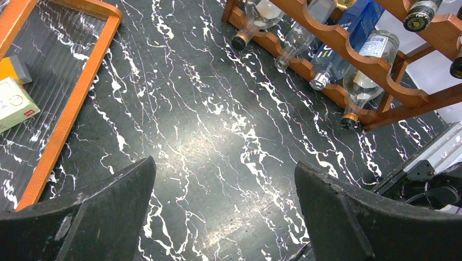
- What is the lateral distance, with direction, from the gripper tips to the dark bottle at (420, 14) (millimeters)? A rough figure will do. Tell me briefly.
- Best guess: 249 mm right.
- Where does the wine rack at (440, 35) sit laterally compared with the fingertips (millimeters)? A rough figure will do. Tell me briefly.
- About 298 mm right, I think.
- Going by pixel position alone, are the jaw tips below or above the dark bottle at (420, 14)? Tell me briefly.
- In the image, the jaw tips are below the dark bottle at (420, 14).
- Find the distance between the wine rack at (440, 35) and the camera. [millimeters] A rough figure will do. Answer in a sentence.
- I'd estimate 322 mm.
